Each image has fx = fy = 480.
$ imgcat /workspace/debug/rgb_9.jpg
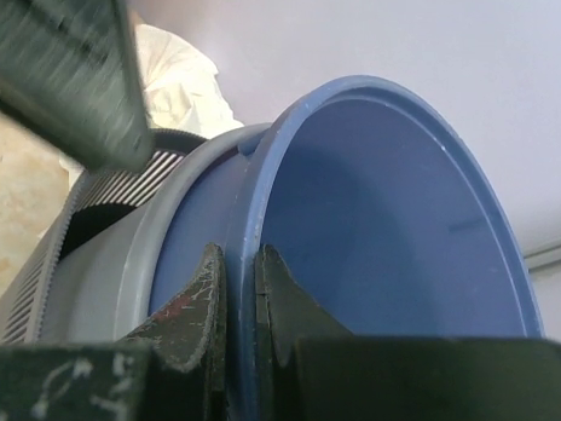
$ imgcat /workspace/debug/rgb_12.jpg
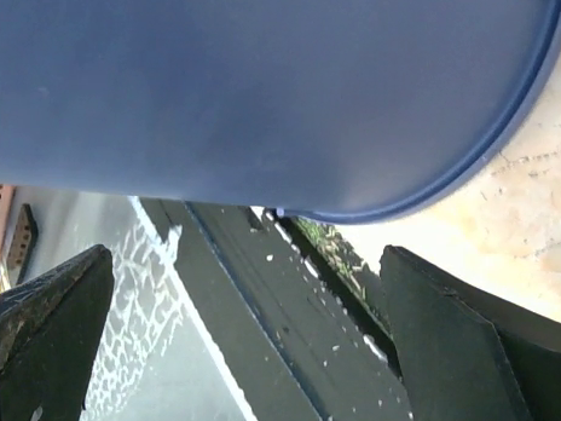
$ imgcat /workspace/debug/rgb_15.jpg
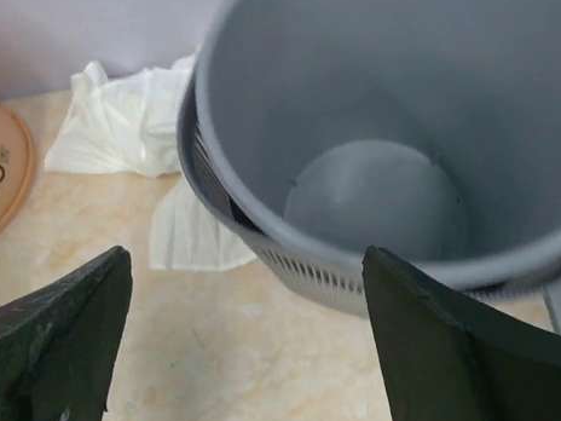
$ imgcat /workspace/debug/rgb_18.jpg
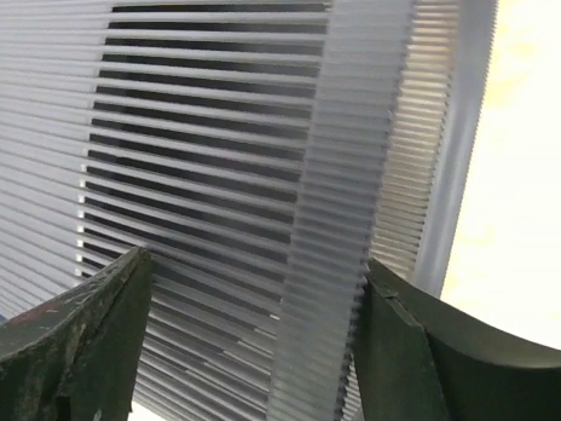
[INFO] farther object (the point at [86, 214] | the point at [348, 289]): The point at [86, 214]
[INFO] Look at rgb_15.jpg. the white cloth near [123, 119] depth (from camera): 0.581 m
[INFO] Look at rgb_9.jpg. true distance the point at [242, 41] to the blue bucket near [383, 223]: 0.519 m
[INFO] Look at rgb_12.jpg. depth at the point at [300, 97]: 0.152 m
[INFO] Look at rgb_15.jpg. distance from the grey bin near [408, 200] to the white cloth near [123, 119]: 0.355 m
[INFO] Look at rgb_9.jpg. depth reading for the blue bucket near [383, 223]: 0.280 m
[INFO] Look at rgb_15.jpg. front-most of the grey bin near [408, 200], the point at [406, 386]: The point at [406, 386]
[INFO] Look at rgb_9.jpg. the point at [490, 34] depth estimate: 0.561 m
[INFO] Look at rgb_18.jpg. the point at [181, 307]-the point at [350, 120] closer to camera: The point at [350, 120]
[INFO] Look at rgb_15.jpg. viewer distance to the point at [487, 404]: 0.074 m
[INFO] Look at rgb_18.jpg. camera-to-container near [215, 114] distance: 0.122 m
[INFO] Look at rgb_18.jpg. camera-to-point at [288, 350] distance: 0.115 m
